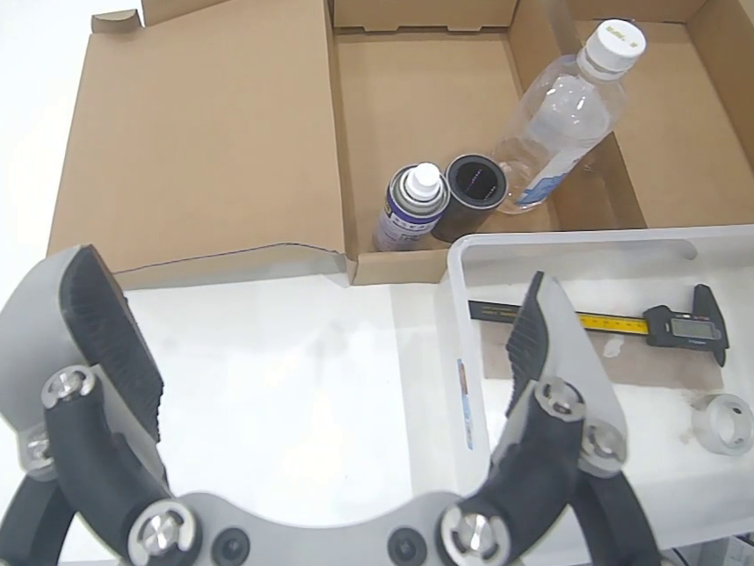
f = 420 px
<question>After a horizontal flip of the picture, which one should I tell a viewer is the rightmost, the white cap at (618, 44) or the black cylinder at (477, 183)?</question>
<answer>the black cylinder</answer>
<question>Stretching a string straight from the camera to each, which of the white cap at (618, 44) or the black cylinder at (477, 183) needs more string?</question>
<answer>the black cylinder</answer>
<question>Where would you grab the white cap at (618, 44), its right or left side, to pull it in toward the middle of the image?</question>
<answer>left</answer>
